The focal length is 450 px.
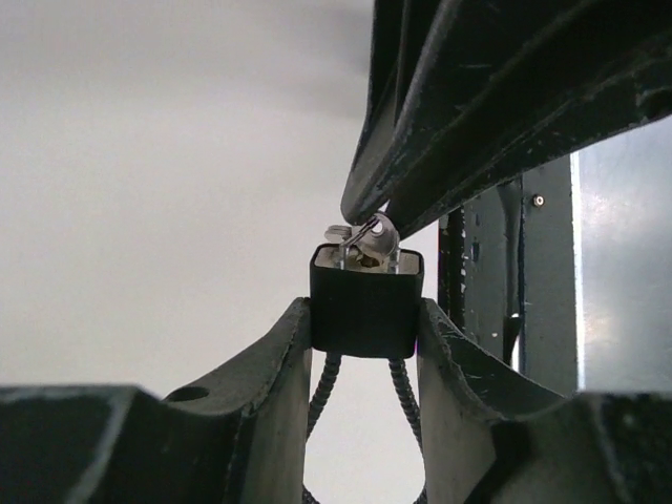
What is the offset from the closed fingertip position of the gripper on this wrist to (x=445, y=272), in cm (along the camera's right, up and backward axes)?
(8.4, 0.0, -23.1)

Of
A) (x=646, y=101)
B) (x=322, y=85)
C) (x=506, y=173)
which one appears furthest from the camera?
(x=322, y=85)

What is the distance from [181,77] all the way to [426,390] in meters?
0.31

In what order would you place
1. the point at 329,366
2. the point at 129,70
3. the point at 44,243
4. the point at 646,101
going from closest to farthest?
the point at 646,101
the point at 329,366
the point at 44,243
the point at 129,70

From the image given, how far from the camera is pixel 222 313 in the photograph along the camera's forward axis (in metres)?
0.33

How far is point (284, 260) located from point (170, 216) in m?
0.09

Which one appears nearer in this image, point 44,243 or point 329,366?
point 329,366

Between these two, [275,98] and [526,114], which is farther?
[275,98]

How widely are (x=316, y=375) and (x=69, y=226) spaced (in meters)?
0.20

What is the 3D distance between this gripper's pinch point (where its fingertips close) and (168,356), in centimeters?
21.7

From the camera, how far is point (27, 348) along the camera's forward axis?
300 mm

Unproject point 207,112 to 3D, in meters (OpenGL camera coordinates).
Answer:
(-0.094, 0.102, -0.340)

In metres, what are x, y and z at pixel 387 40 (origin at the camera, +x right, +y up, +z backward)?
(0.012, 0.048, -0.101)

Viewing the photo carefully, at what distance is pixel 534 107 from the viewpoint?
8.0 centimetres

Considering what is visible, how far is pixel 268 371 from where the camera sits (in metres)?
0.09

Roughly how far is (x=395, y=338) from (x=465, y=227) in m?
0.27

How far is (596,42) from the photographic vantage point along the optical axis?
0.07 meters

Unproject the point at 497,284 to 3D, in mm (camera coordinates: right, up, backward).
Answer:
(142, -28, -384)

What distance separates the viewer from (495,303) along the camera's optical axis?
0.38 meters

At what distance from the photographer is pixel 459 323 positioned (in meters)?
0.37

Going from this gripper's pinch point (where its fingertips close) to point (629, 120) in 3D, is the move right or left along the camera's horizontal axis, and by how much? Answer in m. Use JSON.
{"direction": "right", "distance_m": 0.043}

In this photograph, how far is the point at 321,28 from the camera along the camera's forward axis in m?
0.37

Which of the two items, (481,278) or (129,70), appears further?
(481,278)

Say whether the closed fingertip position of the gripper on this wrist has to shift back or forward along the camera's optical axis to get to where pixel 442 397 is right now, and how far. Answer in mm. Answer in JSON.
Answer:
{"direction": "back", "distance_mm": 61}

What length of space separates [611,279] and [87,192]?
1.479 feet

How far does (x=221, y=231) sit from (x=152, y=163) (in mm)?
66

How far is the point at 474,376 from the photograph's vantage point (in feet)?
0.27
